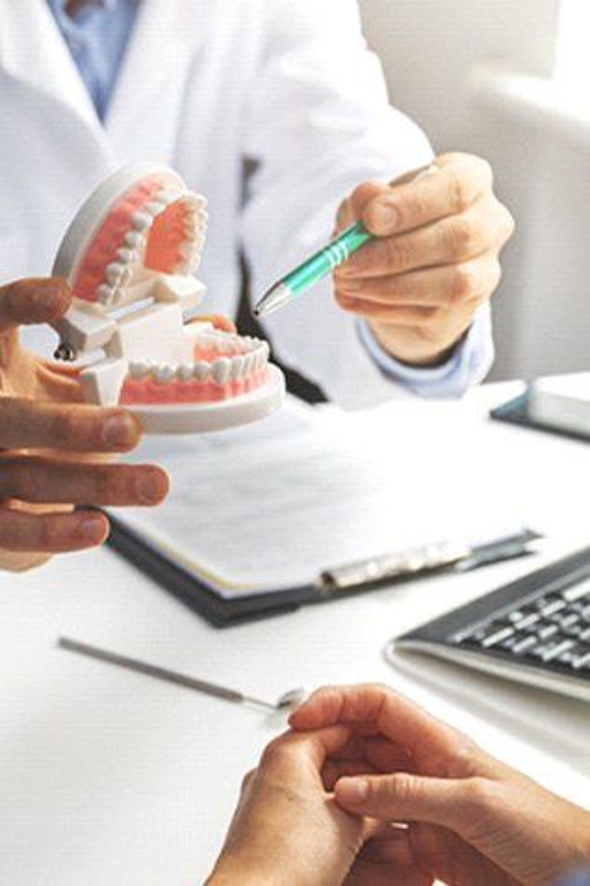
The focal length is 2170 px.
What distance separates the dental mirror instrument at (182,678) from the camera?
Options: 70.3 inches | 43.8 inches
43.8 inches
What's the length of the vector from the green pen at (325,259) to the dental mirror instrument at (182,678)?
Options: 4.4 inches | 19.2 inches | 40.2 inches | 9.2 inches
9.2 inches
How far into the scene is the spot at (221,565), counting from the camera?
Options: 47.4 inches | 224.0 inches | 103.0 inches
47.4 inches
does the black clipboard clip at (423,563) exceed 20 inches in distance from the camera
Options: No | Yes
Yes
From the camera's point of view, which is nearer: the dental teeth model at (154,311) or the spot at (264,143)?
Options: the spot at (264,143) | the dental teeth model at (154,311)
the dental teeth model at (154,311)
